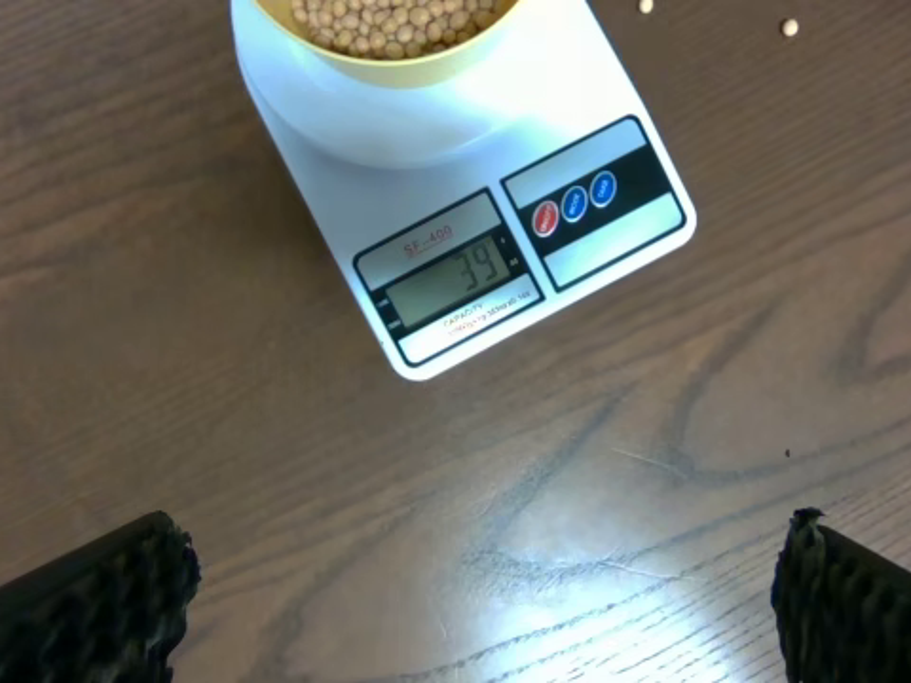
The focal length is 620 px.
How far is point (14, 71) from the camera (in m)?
0.293
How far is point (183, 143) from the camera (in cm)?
29.1
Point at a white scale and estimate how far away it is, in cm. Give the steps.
Pixel: (479, 238)
Edges: (307, 202), (609, 46)
Span in pixels = √((609 − 307)² + (202 − 46)²) = 340 px
True span ≈ 15.0 cm
Depth = focal length × true span / span in pixels = 620 × 15.0 / 340 = 27.4 cm
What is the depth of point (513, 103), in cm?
25.8
